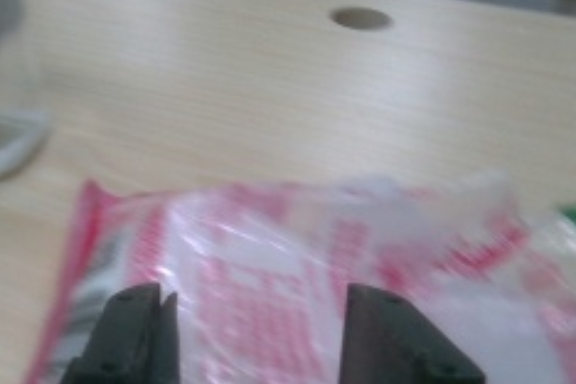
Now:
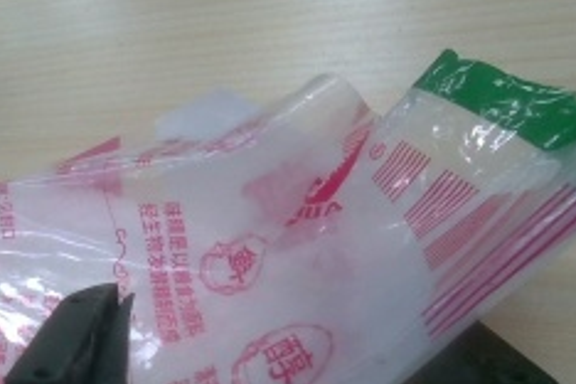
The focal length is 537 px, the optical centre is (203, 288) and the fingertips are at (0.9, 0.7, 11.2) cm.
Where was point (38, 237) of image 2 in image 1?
[257, 227]
